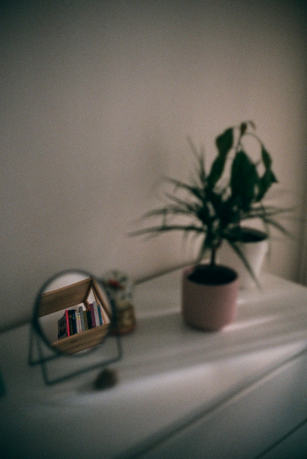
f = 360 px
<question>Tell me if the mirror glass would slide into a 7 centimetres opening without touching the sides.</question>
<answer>No</answer>
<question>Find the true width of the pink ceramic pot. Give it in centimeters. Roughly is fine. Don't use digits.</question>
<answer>Twelve centimetres</answer>
